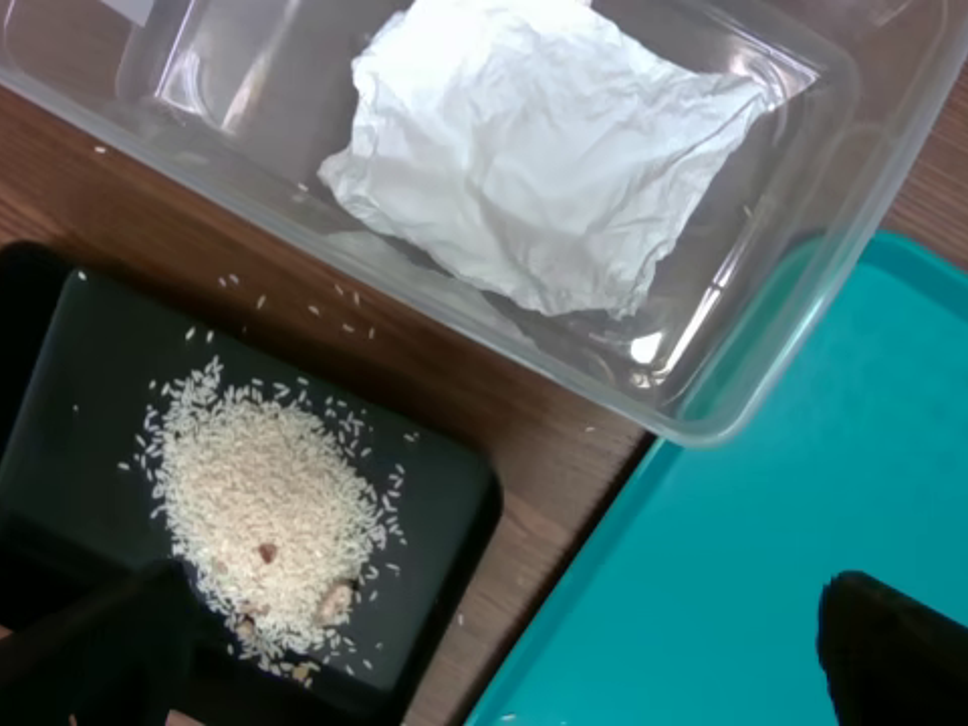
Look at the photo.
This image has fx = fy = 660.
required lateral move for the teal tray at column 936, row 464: right
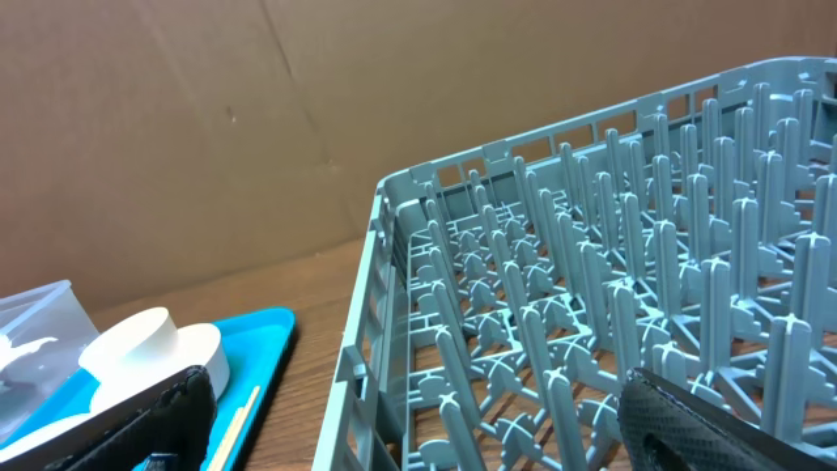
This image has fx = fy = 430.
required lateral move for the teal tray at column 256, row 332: left
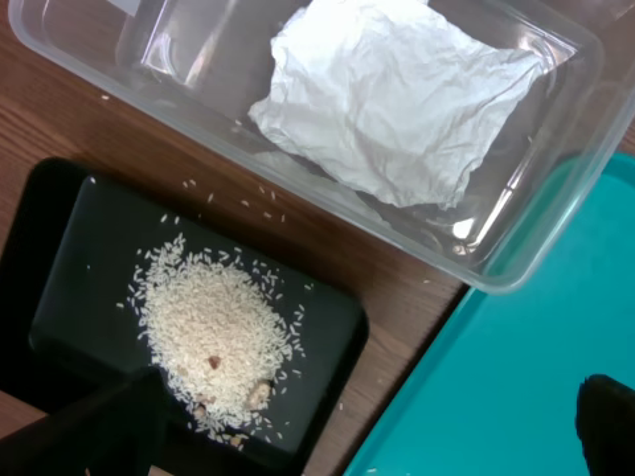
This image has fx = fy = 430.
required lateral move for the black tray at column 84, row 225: left
